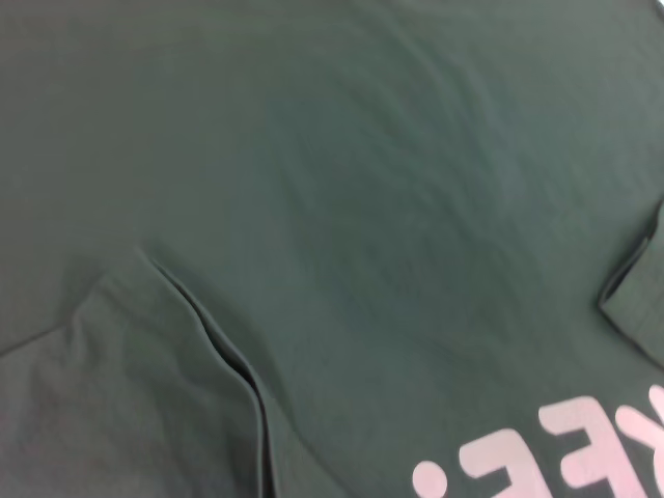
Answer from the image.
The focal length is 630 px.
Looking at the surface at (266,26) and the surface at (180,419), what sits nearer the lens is the surface at (180,419).
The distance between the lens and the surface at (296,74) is 33.6 cm.
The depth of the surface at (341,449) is 23.4 cm.
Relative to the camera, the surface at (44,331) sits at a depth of 23.0 cm.
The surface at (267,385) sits 23.8 cm from the camera.
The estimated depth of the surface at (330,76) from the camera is 34.2 cm.
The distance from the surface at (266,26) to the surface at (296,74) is 3.7 cm.
